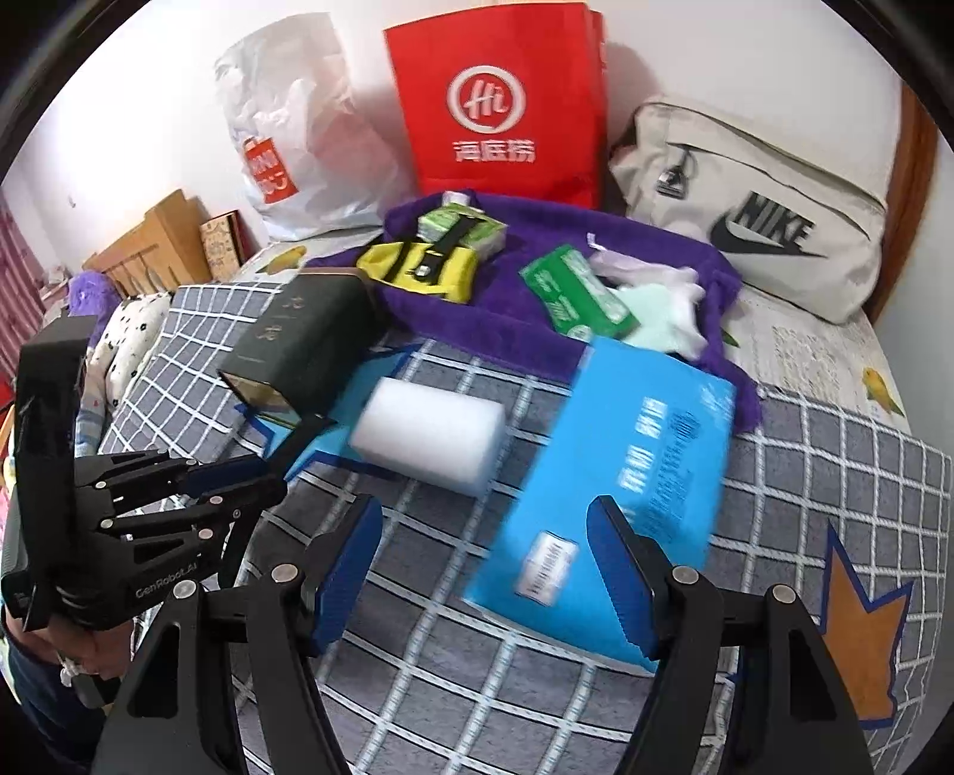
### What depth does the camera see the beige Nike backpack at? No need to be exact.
24 cm

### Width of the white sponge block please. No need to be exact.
5 cm

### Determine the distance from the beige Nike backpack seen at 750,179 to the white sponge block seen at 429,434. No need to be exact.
38 cm

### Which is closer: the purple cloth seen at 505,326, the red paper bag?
the purple cloth

